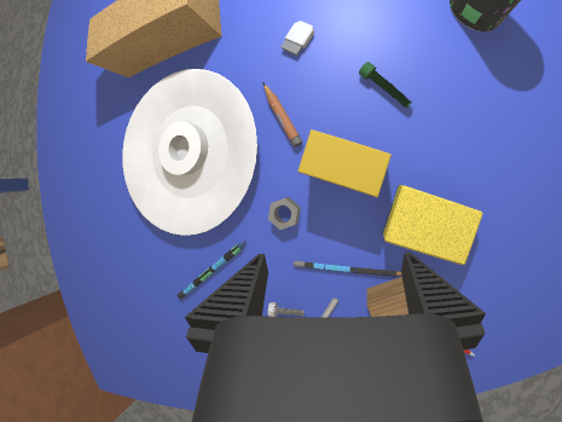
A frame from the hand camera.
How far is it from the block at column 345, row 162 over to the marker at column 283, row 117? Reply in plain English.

0.106 metres or so.

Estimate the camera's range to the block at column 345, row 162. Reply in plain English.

The camera is 0.269 metres from the block at column 345, row 162.

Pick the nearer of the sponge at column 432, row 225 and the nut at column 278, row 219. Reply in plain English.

the sponge

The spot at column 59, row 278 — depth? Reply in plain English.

The spot at column 59, row 278 sits about 0.506 metres away.

